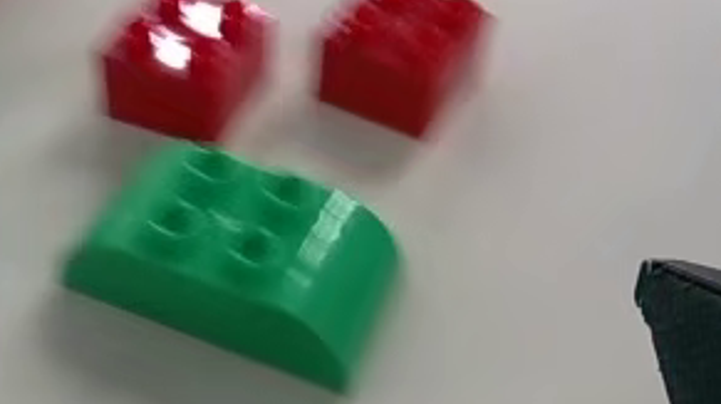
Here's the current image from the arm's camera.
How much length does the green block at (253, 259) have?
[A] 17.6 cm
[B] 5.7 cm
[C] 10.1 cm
[B]
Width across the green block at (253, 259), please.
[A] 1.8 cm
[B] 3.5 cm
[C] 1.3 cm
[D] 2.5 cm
[B]
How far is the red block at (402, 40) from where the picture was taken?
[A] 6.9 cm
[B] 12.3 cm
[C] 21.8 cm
[C]
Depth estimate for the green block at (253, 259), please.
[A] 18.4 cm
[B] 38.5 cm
[A]
